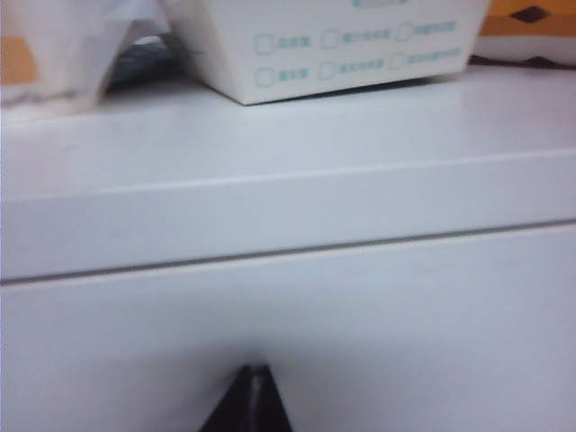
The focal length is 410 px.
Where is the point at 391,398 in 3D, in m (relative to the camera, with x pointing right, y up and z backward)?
(0.026, -0.050, -0.113)

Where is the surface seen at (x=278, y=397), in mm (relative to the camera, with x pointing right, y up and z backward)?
(-3, -37, -83)

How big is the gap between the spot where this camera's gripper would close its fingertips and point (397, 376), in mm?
40

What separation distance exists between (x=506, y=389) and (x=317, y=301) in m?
0.068

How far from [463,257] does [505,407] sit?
0.058 m

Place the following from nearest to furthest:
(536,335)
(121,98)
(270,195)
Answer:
(270,195), (536,335), (121,98)

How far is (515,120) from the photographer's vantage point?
112 mm

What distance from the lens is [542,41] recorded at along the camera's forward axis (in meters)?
0.210

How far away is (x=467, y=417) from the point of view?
12.2cm

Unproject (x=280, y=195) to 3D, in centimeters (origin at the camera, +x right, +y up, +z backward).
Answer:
(-0.3, 0.4, -8.2)

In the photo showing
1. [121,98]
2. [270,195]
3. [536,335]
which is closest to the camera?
[270,195]

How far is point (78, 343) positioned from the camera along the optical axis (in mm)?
92

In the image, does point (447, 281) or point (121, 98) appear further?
point (121, 98)

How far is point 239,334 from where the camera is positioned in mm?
96

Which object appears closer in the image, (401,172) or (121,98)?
(401,172)

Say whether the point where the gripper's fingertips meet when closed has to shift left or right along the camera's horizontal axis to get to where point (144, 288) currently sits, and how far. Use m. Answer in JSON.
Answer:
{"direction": "left", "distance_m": 0.023}

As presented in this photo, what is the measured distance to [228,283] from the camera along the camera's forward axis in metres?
0.090

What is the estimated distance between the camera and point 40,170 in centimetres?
8.8

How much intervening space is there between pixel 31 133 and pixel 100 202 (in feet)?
0.193

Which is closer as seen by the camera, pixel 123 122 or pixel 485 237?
pixel 485 237

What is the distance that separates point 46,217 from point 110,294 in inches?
0.82

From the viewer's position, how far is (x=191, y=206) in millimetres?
81

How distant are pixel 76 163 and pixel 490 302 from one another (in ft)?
0.343

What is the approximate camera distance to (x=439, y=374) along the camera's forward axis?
11.2 centimetres

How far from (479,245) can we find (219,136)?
0.229 ft

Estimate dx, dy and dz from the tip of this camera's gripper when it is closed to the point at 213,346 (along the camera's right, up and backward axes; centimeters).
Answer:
(-1.0, 0.7, -0.2)
